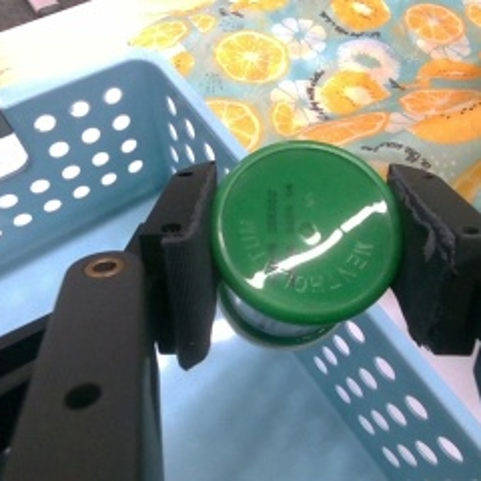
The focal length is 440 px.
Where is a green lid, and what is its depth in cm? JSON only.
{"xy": [305, 217], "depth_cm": 8.2}
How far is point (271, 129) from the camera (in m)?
0.27
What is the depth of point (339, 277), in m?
0.08
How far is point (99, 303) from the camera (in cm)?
6.6
